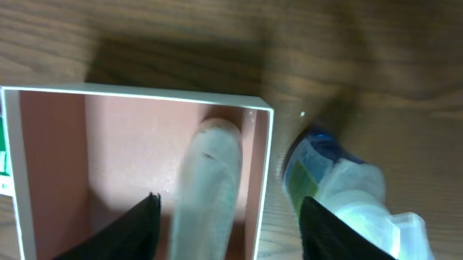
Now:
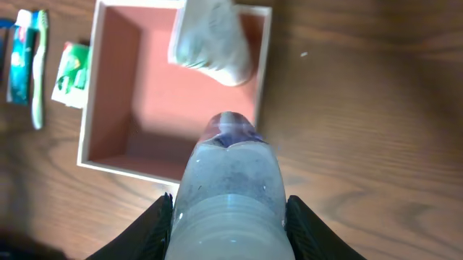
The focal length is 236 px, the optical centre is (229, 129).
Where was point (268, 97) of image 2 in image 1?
hidden
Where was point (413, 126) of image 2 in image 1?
[417, 188]
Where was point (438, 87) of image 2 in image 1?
[447, 148]
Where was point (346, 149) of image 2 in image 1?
hidden
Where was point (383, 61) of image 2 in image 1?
[392, 120]
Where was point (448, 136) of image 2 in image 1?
[450, 197]
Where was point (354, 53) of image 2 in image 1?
[362, 111]
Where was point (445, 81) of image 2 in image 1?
[455, 141]
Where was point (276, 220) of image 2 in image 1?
moved
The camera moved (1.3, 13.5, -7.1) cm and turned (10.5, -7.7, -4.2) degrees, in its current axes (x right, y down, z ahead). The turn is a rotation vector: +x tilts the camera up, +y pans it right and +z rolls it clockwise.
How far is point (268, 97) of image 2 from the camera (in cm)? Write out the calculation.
In image 1: hidden, so can't triangulate
Estimated depth ~ 31.9 cm
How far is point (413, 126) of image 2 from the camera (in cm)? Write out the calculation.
In image 1: (417, 188)
Lens distortion: small
Without the rotation = (417, 188) rotated by (-10.5, 7.7, 4.2) degrees = (486, 267)
Shift in y = 267 - 126 = 141 px
Pixels from centre = 267 - 129 = 138 px
Depth = (focal length * move down - pixels from centre * move ahead) / shift = (236 * 13.5 - 138 * (-7.1)) / 141 = (3186 - (-979.8)) / 141 = 4165.8 / 141 = 29.5 cm
